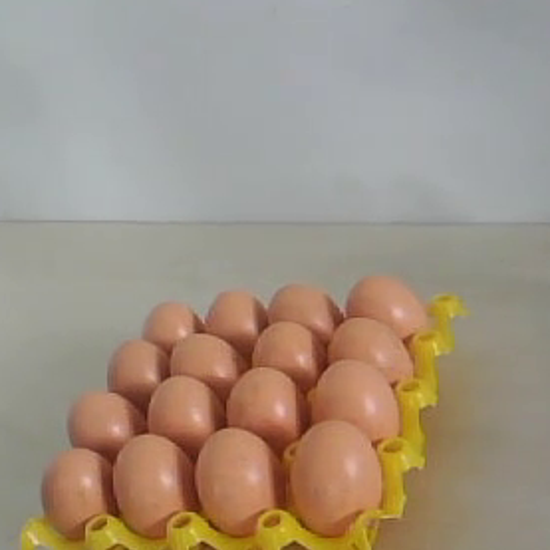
Looking through the camera, the brown egg at 336,475 is about 45.0 centimetres away.
Width-wise, the brown egg at 336,475 comes in at 4.3 centimetres.
